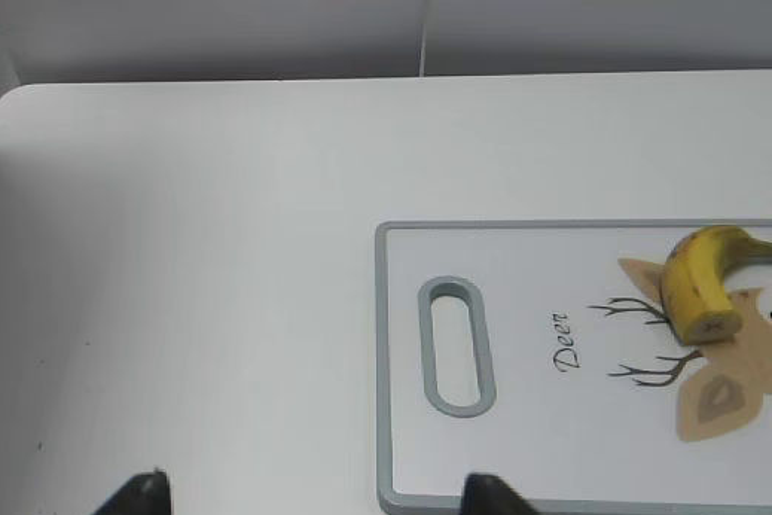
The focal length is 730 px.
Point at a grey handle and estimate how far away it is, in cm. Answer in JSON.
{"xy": [449, 286], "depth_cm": 48.0}
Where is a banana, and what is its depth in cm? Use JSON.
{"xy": [701, 311], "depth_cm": 41.6}
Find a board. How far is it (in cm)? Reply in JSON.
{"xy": [618, 424], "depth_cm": 40.2}
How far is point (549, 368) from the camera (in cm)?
43.1
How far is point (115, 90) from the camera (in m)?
0.685
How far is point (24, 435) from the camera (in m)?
0.430
